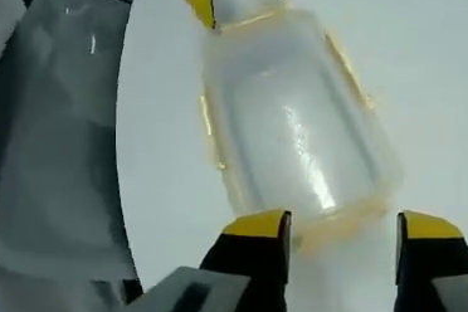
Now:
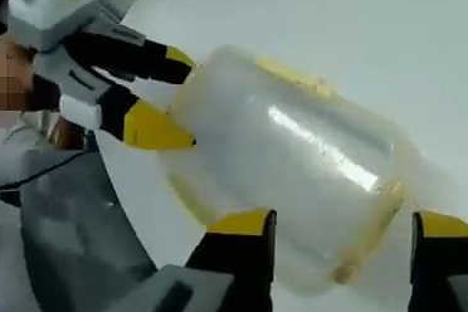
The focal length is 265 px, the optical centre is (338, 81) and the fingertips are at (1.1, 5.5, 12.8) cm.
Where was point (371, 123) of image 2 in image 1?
[381, 151]
